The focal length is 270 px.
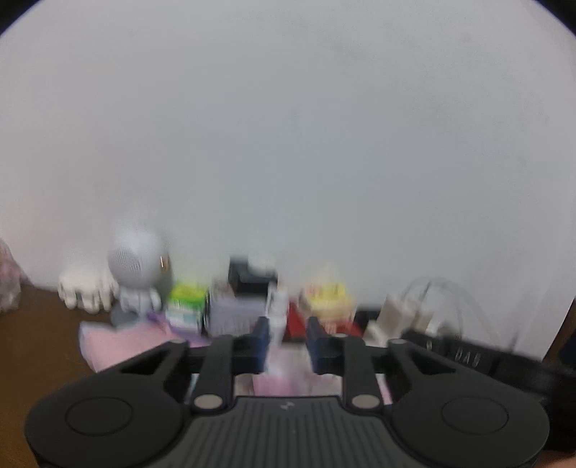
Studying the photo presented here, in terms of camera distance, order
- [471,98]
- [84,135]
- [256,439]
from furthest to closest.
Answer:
[471,98] > [84,135] > [256,439]

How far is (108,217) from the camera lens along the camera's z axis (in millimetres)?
319

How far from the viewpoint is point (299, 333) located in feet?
1.131

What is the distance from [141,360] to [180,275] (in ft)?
1.032

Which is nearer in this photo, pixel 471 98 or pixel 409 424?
pixel 409 424

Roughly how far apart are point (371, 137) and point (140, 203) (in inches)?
13.55

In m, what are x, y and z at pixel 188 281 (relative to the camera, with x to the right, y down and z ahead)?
(-0.148, 0.033, 0.377)

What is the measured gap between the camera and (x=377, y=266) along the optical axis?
1.424 ft

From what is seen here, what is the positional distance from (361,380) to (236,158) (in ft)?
1.067

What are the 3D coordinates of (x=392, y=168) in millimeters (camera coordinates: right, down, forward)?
(161, -141, 381)

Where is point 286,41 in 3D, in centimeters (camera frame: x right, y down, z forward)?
(-0.4, -30.0, 28.1)

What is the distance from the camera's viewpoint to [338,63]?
306 millimetres

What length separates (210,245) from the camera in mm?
367

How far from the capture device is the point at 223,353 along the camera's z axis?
0.286 feet

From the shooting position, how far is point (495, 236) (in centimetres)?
47.8

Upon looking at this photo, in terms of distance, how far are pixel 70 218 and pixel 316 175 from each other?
1.237 feet

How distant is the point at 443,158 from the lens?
1.279ft

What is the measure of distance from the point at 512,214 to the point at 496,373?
52.9 cm

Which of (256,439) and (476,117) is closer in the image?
(256,439)

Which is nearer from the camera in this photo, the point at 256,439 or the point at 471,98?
the point at 256,439

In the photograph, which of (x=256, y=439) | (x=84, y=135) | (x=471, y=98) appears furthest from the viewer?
(x=471, y=98)

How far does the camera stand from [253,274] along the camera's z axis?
34.2cm

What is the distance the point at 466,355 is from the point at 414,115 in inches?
14.30
